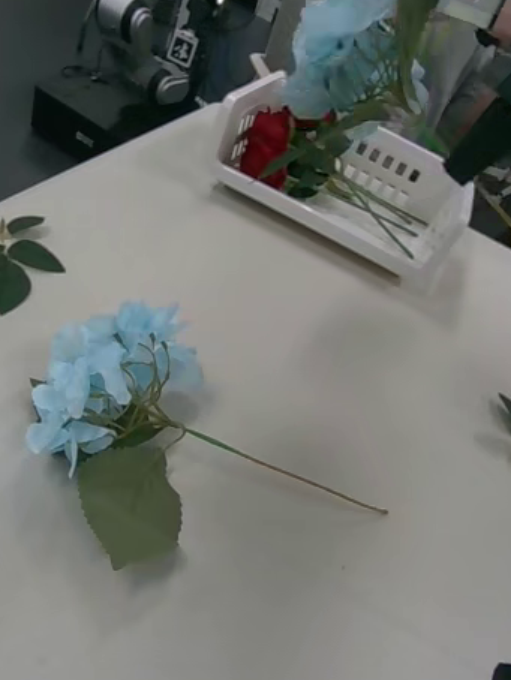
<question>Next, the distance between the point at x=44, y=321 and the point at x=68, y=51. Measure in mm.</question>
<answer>roughly 3126 mm</answer>
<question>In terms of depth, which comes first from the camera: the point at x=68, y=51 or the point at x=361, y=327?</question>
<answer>Going with the point at x=361, y=327.</answer>
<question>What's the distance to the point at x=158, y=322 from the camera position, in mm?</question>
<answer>That's 454 mm.</answer>
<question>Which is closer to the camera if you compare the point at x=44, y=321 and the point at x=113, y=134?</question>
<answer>The point at x=44, y=321 is nearer the lens.</answer>
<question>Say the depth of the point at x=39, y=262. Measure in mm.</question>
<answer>Close to 590 mm.</answer>
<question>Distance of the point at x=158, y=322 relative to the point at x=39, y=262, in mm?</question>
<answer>Just about 206 mm.</answer>
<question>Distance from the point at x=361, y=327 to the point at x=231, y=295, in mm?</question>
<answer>About 168 mm apart.</answer>
